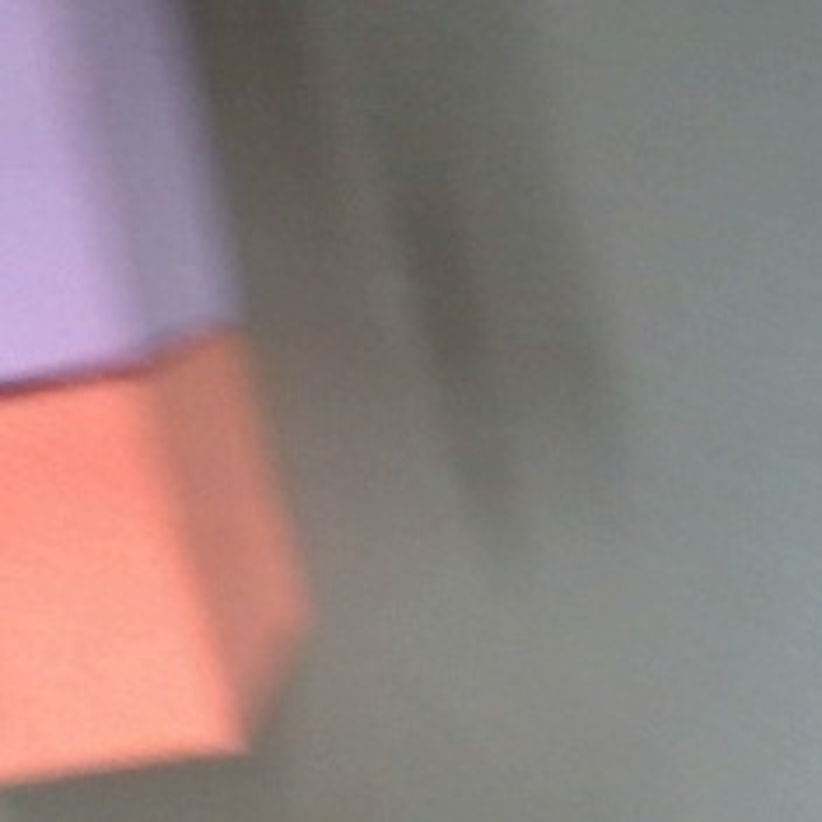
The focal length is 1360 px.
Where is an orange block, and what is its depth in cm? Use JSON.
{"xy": [50, 571], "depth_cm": 20.8}
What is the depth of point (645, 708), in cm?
26.6
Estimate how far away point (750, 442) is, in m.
0.250
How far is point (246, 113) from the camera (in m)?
0.244
